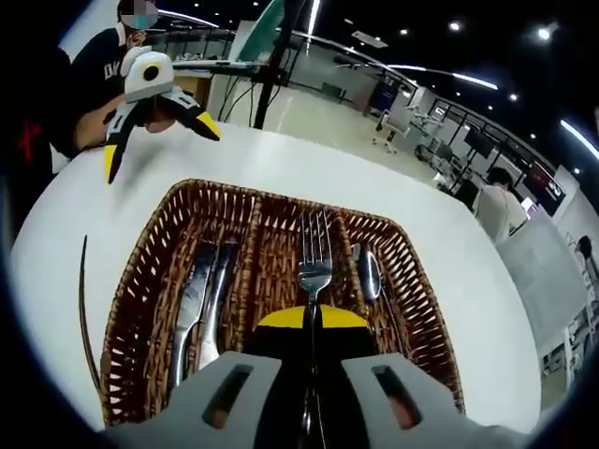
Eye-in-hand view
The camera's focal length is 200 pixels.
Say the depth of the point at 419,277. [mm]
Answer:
about 171 millimetres
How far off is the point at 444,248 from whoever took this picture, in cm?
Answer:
about 32.3 centimetres
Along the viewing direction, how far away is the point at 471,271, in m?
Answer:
about 0.301 metres
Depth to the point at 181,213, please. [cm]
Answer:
about 17.0 centimetres
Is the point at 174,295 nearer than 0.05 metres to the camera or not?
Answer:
no
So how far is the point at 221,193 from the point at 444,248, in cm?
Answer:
about 38.8 centimetres
